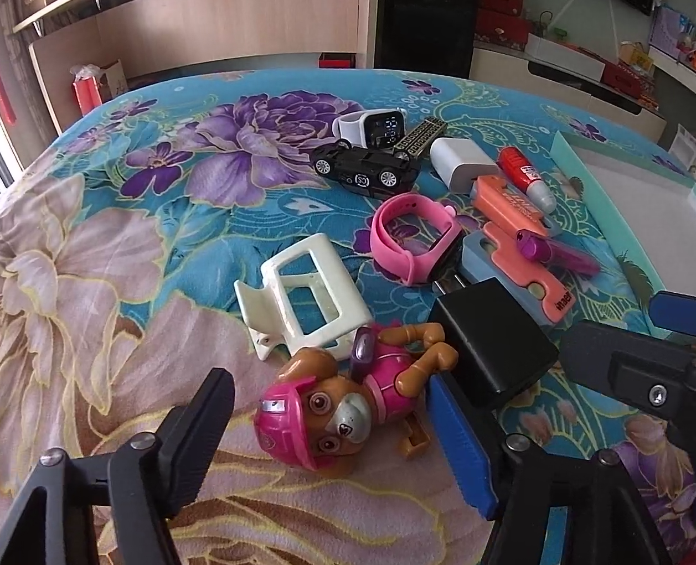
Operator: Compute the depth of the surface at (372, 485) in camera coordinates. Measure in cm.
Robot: The distance between the lens and the surface at (372, 485) is 11.5cm.
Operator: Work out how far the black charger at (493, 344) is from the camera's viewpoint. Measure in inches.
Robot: The distance from the camera to the black charger at (493, 344) is 5.0in.
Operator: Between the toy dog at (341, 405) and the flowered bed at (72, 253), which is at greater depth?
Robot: Of the toy dog at (341, 405) and the flowered bed at (72, 253), the camera is farther from the flowered bed.
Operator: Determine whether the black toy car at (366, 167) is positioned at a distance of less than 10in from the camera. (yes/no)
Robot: Yes
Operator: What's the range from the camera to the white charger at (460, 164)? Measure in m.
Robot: The white charger at (460, 164) sits 0.222m from the camera.
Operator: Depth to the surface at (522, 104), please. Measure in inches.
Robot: Along the camera's viewing axis, the surface at (522, 104) is 14.5in out.
